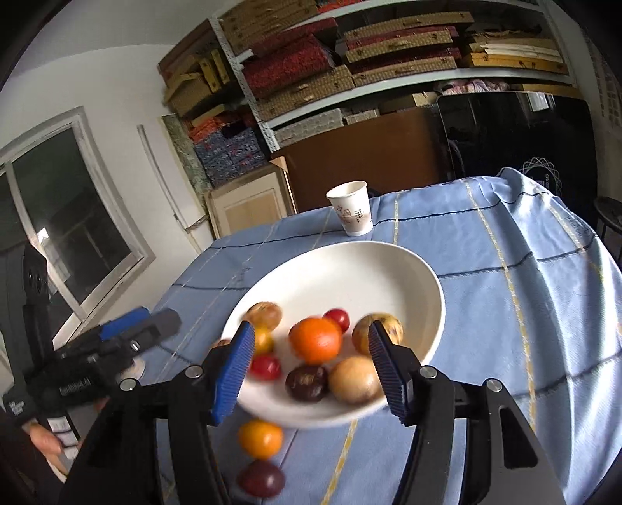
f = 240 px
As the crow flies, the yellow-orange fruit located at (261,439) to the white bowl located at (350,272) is 23.9 centimetres.
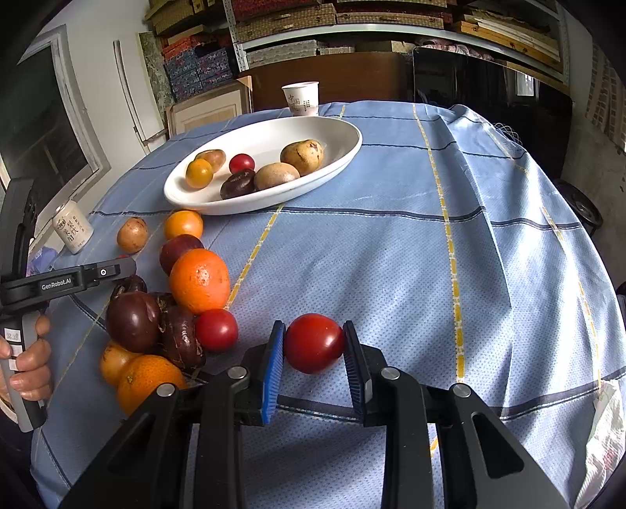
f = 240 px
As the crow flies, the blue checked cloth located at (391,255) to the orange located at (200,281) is 13.5 centimetres.
